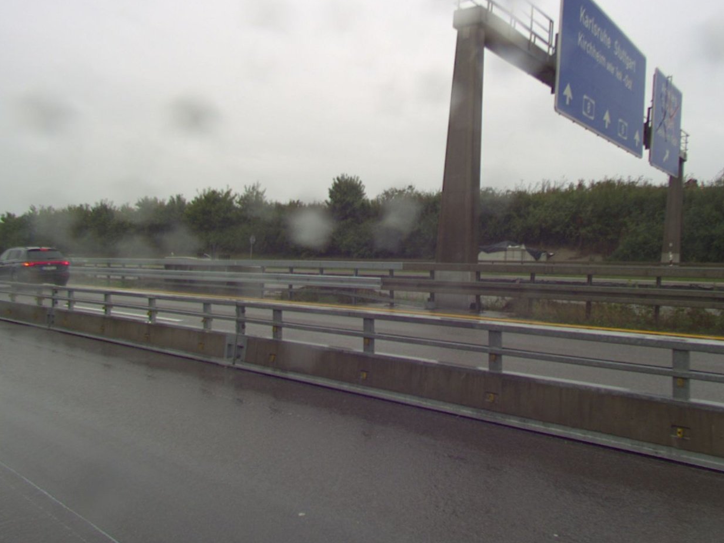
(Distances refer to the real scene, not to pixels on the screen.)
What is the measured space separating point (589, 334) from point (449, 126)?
23.8 ft

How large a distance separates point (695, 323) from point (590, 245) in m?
29.1

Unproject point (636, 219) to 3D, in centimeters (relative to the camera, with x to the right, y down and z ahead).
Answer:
(1692, -315, 3602)

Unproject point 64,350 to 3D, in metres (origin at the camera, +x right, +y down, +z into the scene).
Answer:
(-5.47, 1.42, 10.92)

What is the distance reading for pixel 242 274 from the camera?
1923 centimetres

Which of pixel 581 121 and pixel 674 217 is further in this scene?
pixel 674 217

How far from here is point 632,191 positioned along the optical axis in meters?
36.6

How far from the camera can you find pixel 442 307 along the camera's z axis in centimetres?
1549

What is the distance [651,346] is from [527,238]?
34230mm

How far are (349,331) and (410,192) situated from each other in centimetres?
3909

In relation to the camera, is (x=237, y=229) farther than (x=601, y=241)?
Yes

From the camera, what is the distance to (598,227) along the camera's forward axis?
124 feet

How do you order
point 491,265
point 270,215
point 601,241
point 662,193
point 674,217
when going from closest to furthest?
point 491,265, point 674,217, point 662,193, point 601,241, point 270,215

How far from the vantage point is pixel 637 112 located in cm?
2393

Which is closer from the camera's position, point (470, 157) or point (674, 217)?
point (470, 157)

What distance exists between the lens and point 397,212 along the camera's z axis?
158ft

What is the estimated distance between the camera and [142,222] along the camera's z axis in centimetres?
7192

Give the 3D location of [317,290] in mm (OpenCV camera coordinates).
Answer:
(-1325, 544, 17490)

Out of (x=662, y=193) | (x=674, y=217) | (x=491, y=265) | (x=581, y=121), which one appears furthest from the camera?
(x=662, y=193)

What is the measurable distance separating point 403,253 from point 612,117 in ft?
86.1

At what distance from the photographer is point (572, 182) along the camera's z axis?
152ft

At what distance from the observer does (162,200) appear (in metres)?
74.3

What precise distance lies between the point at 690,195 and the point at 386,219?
22.2 meters
